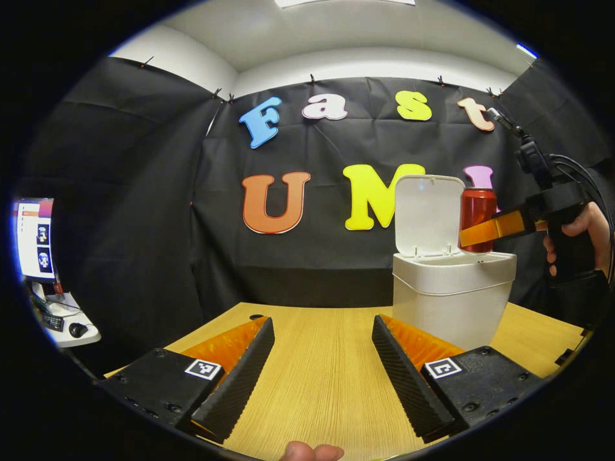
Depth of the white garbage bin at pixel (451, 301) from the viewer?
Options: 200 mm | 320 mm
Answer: 200 mm
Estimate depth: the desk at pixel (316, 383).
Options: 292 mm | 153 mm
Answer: 292 mm
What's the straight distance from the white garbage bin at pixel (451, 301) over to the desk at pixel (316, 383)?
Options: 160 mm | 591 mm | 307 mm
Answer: 307 mm
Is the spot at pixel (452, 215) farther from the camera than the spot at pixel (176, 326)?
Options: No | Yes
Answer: No
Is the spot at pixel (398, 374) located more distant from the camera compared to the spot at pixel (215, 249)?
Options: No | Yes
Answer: No
